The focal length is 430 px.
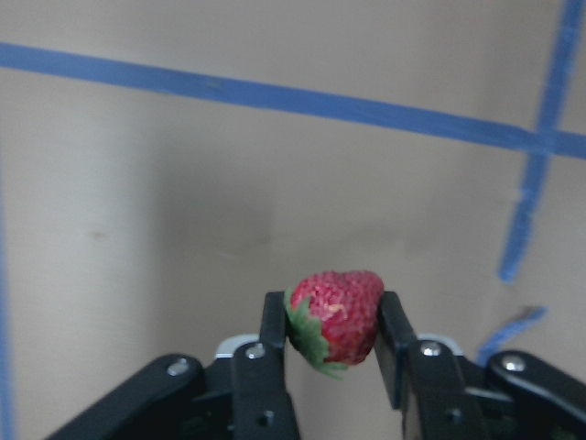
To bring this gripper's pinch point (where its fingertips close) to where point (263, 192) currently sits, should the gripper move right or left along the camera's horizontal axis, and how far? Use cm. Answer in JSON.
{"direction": "left", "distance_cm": 2.6}

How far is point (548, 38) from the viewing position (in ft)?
0.527

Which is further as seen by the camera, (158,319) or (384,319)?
(158,319)

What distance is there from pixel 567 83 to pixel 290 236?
0.123 meters

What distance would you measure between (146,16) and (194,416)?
135 millimetres

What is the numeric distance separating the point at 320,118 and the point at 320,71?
0.058 feet

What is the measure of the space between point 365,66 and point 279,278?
0.091 m

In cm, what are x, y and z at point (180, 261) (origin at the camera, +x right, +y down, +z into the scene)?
(-5.0, 1.8, 18.0)

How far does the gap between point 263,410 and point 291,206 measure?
0.099m

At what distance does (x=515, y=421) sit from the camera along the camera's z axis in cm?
9.8

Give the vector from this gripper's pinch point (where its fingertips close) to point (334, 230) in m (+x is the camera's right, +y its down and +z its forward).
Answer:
(0.003, -0.034, 0.016)

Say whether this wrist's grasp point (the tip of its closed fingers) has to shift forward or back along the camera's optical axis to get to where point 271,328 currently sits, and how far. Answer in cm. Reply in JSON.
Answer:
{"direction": "back", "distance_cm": 3.1}

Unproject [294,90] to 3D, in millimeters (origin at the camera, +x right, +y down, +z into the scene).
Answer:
(-2, -49, 163)

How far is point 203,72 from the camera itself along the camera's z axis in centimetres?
16.1

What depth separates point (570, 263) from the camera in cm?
18.1

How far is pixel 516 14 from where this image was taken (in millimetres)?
158

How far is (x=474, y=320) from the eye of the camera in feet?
0.612

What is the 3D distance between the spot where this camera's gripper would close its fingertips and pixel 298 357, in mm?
39

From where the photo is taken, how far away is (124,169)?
0.560 feet

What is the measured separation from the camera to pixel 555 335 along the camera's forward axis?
0.189 meters

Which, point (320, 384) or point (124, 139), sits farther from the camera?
point (320, 384)

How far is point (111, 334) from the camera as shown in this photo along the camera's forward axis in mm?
188

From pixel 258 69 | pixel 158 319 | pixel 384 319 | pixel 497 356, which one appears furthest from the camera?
pixel 158 319

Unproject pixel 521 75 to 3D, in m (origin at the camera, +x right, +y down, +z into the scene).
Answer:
(0.085, -0.055, 0.164)

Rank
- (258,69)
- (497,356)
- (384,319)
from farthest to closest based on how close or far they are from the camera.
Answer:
(258,69) > (384,319) > (497,356)

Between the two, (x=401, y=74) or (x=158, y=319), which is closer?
(x=401, y=74)

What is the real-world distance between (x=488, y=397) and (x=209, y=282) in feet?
0.382
